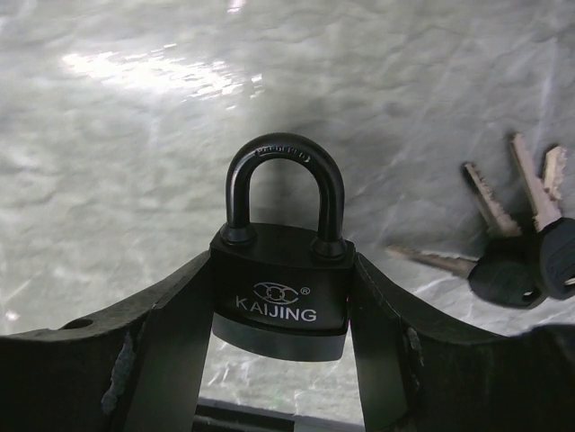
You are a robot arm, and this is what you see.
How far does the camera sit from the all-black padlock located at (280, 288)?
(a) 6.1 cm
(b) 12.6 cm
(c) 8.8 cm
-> (b)
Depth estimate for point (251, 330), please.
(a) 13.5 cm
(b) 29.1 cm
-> (a)
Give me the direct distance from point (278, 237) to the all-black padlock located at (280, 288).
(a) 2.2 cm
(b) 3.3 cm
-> (a)
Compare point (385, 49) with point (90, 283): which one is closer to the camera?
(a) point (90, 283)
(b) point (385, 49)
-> (b)
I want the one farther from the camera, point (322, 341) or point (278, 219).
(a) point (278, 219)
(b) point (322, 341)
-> (a)
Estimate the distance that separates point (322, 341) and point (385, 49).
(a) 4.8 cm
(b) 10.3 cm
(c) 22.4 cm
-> (b)
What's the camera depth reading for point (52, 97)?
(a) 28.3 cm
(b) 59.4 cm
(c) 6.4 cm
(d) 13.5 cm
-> (d)
